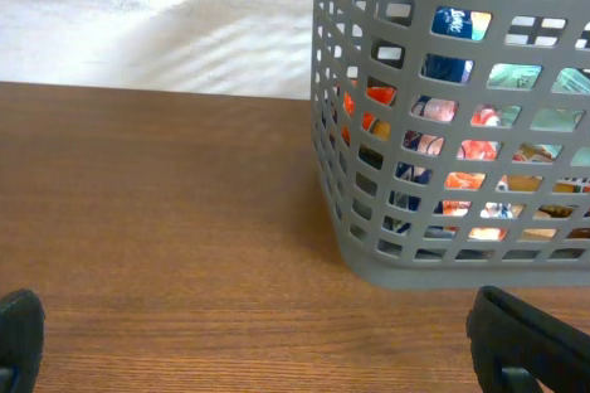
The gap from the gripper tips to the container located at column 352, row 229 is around 22.9 cm.
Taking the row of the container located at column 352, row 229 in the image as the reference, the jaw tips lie below it.
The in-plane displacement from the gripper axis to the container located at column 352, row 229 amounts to 6.3 cm right and 11.0 cm down.
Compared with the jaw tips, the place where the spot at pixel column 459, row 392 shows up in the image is lower.
